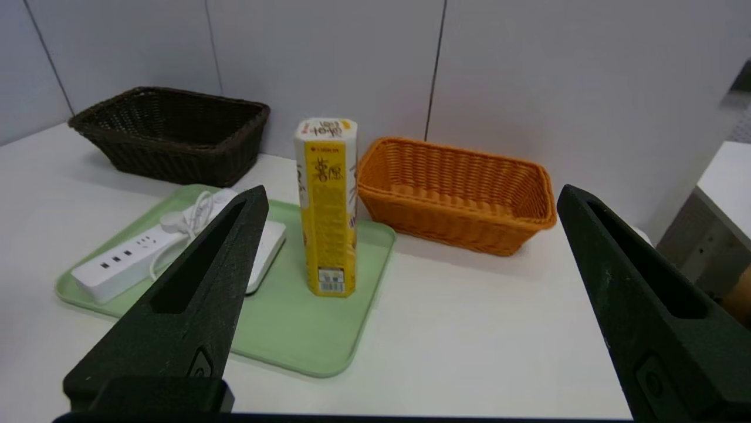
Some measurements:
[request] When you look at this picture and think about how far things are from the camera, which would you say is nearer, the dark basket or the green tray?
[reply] The green tray sits closer.
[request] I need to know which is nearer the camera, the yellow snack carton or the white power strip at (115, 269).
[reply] Going with the yellow snack carton.
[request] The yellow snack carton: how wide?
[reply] About 5.7 cm.
